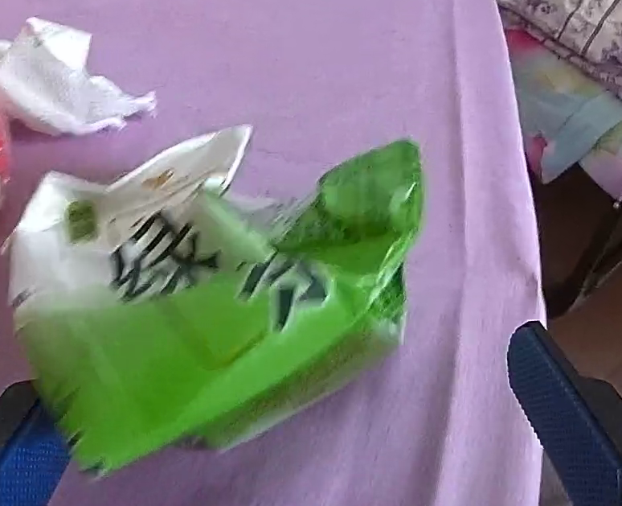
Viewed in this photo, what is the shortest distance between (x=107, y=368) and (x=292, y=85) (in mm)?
129

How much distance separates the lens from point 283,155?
15.6 centimetres

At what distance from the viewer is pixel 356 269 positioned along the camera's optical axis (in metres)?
0.080

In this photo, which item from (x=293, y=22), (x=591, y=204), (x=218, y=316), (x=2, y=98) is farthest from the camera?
(x=591, y=204)

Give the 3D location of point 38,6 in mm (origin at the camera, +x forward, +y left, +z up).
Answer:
(180, 125, 108)

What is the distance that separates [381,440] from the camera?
120mm

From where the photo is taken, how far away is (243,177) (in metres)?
0.151

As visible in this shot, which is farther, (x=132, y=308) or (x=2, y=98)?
(x=2, y=98)

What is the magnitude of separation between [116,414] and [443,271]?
0.104 metres

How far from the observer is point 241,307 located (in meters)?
0.072

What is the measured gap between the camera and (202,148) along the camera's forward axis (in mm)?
109

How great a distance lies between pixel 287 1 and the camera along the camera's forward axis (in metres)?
0.193

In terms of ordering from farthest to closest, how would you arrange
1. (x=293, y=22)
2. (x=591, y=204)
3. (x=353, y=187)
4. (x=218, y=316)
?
(x=591, y=204), (x=293, y=22), (x=353, y=187), (x=218, y=316)

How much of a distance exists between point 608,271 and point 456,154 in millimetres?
702

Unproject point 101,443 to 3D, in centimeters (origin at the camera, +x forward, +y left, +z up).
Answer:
(6.7, 3.1, -3.0)

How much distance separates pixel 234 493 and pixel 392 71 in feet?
0.503

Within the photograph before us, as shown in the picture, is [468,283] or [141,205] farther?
[468,283]

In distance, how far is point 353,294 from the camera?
0.078 metres

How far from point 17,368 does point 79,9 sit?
0.506 feet

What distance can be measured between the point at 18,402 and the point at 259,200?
0.091 meters

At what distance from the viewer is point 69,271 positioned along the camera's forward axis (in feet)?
0.277

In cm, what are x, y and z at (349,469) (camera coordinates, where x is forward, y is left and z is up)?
(11.6, -1.0, -5.5)

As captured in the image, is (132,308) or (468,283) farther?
(468,283)
